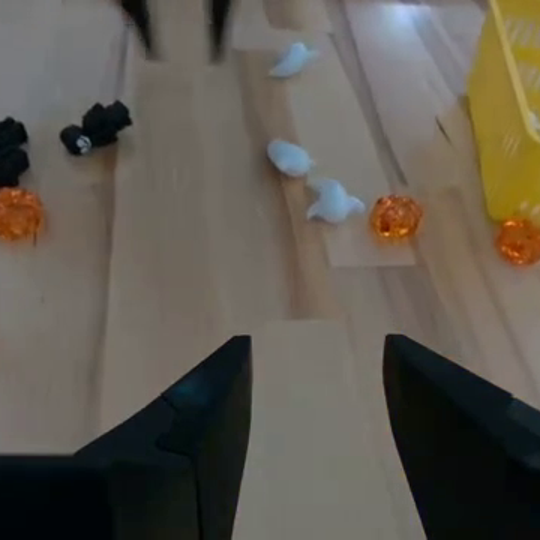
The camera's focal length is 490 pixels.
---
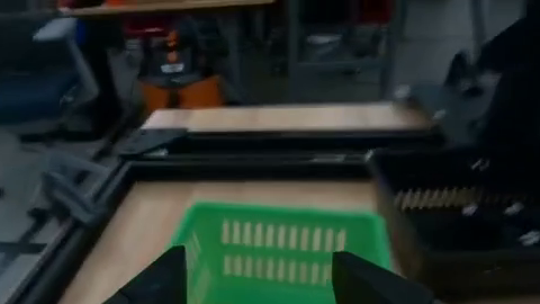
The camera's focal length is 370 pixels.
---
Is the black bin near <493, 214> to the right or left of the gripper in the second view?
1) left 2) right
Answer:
2) right
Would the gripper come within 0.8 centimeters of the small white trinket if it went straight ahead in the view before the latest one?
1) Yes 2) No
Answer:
2) No
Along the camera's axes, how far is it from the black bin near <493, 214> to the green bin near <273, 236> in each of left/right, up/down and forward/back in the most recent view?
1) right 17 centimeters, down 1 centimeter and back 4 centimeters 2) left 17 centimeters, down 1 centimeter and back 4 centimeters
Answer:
2) left 17 centimeters, down 1 centimeter and back 4 centimeters
